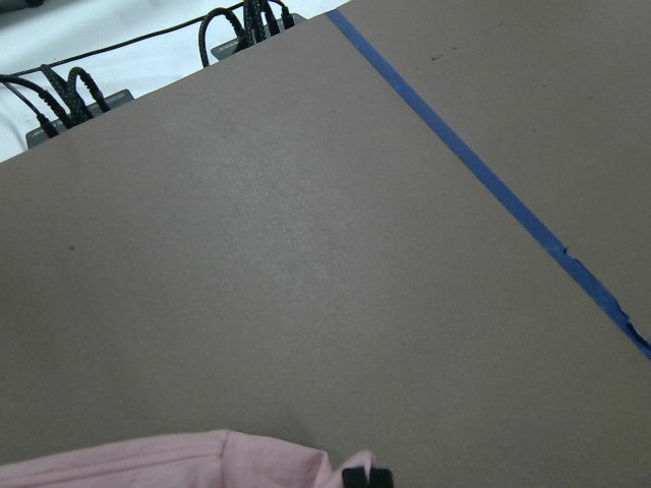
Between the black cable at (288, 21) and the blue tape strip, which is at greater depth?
black cable
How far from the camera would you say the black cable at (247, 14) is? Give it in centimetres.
35.6
